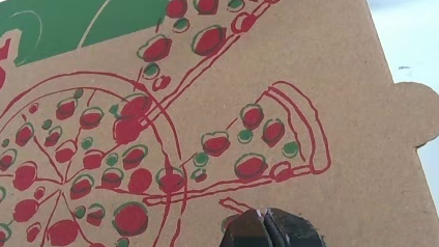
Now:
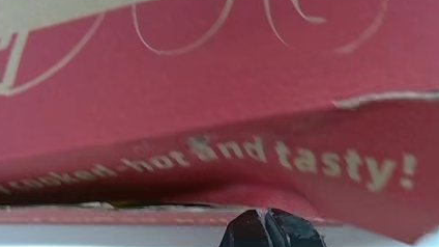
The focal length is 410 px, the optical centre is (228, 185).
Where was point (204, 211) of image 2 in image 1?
out of view
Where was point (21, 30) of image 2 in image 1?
out of view
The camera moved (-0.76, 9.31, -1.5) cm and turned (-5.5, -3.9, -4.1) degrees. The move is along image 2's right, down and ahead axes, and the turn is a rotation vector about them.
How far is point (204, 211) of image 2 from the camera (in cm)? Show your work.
In image 1: out of view, so can't triangulate
Estimated depth ≈ 13.5 cm
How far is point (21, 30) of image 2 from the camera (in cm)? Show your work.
In image 1: out of view, so can't triangulate
Estimated depth ≈ 13.5 cm
